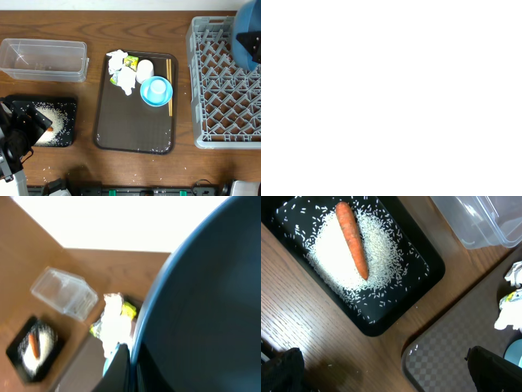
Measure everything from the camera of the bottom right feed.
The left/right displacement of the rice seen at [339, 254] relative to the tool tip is 7.6 centimetres left.
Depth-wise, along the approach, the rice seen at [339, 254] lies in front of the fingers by 23.0 centimetres.
